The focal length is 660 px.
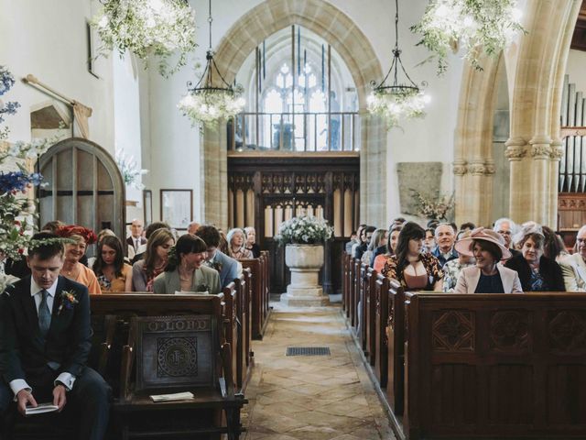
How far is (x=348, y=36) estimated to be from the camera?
38.7ft

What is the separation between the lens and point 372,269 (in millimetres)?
5723

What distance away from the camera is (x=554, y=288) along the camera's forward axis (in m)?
4.39

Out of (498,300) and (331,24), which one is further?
(331,24)

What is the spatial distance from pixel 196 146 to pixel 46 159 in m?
5.36

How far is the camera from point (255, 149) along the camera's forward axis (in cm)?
1298

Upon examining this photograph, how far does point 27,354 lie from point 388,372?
95.9 inches

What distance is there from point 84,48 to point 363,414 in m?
5.64

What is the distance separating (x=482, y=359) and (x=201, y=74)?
9195mm

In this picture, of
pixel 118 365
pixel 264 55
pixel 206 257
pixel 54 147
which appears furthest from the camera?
pixel 264 55

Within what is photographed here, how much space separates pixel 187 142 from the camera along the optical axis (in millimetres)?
11875

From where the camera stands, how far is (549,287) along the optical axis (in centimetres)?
441

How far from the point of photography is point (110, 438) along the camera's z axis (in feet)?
11.4

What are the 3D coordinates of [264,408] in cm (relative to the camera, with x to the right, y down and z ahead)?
(-21, 135, 472)

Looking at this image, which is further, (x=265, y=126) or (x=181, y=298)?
(x=265, y=126)

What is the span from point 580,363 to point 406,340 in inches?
38.5

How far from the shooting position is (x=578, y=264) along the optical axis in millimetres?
4656

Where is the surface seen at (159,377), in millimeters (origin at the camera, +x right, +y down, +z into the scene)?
(-718, 847, 3549)

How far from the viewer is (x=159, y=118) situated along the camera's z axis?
467 inches

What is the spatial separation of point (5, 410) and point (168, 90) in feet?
30.6

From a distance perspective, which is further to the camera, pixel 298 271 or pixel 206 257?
pixel 298 271

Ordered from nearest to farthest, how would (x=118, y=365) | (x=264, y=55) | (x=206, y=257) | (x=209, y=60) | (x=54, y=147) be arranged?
(x=118, y=365), (x=206, y=257), (x=54, y=147), (x=209, y=60), (x=264, y=55)

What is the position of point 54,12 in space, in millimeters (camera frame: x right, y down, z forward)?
(-2540, -2208, 7008)
